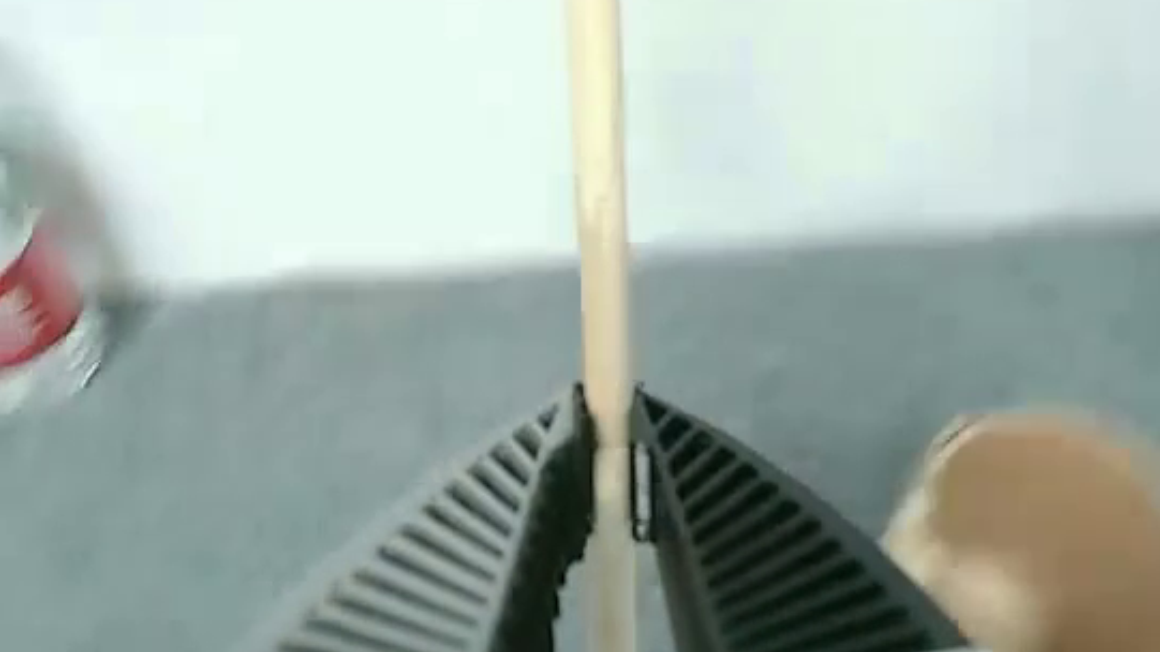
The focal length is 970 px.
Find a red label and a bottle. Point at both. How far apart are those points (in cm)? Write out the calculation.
Red label: pixel (37, 294), depth ~ 44.9 cm
Bottle: pixel (52, 333), depth ~ 45.7 cm
Gap in the image plane ~ 1.9 cm
Depth gap = 45.7 - 44.9 = 0.8 cm
Distance = sqrt(gap in the image plane**2 + depth gap**2) = sqrt(1.9**2 + 0.8**2) = 2.1 cm
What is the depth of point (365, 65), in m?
0.44
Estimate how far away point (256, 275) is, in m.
0.50
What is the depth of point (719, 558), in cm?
9.6
